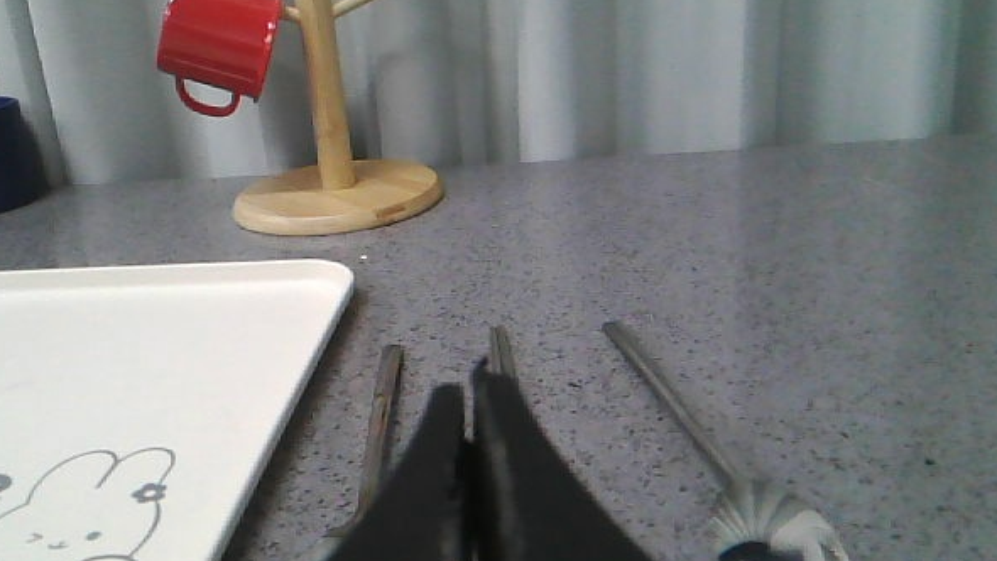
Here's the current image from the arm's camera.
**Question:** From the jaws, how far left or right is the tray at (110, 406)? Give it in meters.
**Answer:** 0.15m left

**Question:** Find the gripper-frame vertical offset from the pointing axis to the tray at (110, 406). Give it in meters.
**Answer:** 0.13m down

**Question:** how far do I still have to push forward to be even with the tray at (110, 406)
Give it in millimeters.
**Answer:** 201mm

